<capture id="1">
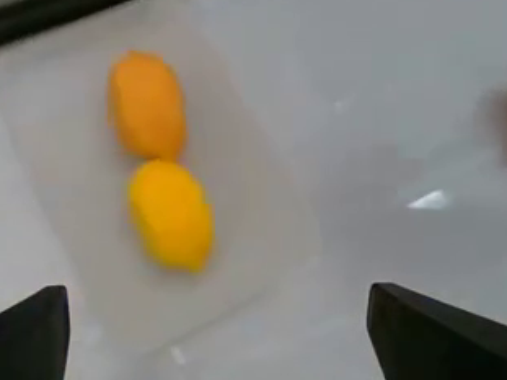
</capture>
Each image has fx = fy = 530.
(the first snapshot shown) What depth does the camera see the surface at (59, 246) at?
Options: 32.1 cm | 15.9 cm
32.1 cm
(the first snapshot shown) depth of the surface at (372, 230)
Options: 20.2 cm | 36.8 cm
36.8 cm
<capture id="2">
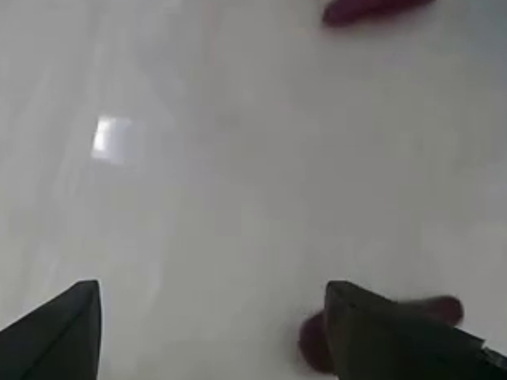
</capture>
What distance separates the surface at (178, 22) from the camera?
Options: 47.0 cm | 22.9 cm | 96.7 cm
22.9 cm
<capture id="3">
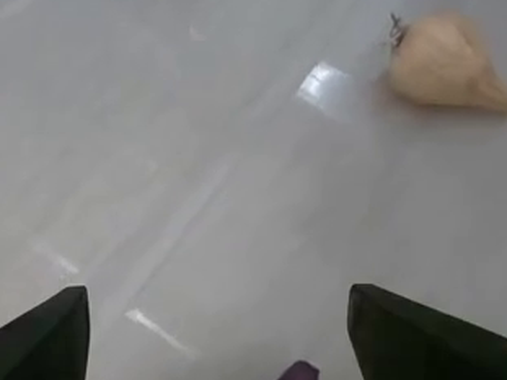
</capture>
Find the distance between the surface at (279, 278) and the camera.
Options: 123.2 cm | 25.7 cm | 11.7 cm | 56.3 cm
25.7 cm
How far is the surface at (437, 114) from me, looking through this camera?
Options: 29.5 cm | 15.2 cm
29.5 cm
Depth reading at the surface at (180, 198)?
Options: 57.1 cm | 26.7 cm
26.7 cm
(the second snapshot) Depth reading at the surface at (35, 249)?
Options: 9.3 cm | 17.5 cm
17.5 cm
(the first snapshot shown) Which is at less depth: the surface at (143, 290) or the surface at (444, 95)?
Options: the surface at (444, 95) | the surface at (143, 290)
the surface at (143, 290)
